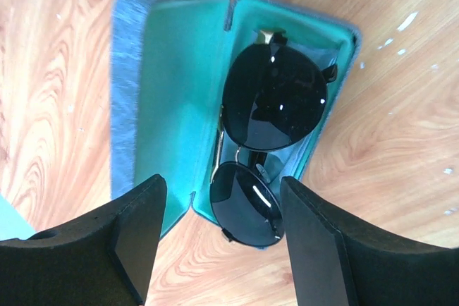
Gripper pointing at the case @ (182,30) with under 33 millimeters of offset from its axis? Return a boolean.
False
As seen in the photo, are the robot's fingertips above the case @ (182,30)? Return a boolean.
False
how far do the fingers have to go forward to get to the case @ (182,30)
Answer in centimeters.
3.6
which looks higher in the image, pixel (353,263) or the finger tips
The finger tips
